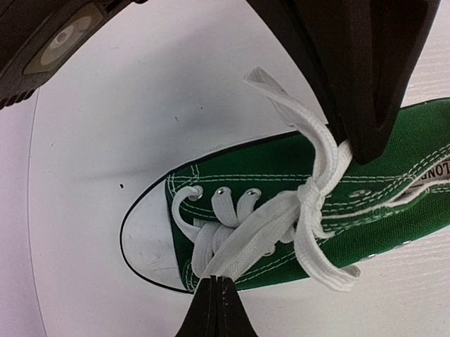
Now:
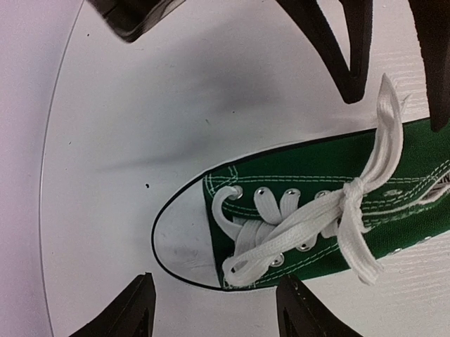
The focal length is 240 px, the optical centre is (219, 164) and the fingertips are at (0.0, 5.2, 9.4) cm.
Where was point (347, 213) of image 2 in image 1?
[302, 218]
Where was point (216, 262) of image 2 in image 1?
[179, 264]
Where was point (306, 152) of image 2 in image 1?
[267, 148]
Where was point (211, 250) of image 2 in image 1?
[174, 253]
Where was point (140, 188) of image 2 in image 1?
[115, 188]
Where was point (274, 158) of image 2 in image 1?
[235, 156]
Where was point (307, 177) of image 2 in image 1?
[270, 175]
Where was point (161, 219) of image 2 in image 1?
[128, 220]
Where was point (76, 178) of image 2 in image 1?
[58, 180]
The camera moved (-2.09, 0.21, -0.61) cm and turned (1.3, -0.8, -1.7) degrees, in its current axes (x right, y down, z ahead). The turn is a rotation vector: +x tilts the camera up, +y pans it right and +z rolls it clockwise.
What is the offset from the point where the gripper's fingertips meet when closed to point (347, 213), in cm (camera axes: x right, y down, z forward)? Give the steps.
In image 1: (302, 218)
Lens distortion: too large to triangulate
Depth by eye ≈ 7.9 cm
Right of the camera ≈ 4.8 cm
Down from the camera ≈ 1.8 cm
Offset = (right, down, depth) - fingertips = (4.8, 1.8, 7.9) - (0.0, 5.2, 9.4) = (4.8, -3.4, -1.5) cm
If I closed now, would that point be between the fingertips? no
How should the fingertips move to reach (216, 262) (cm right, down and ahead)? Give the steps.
In image 1: (179, 264)
Lens distortion: too large to triangulate
Depth by eye ≈ 13.0 cm
Right of the camera ≈ -0.1 cm
Down from the camera ≈ 5.6 cm
Offset = (right, down, depth) - fingertips = (-0.1, 5.6, 13.0) - (0.0, 5.2, 9.4) = (-0.1, 0.4, 3.6) cm
If I closed now, would that point be between the fingertips? no
